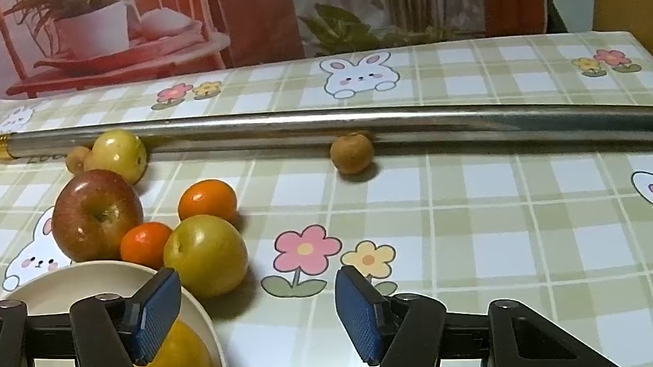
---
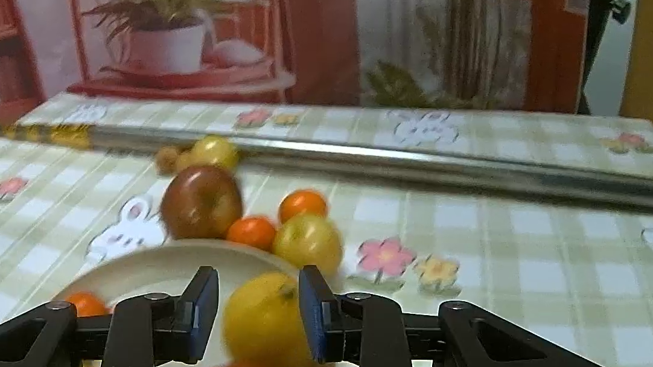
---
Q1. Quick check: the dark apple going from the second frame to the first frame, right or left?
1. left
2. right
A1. 1. left

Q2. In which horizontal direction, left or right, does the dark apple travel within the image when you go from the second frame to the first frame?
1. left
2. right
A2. 1. left

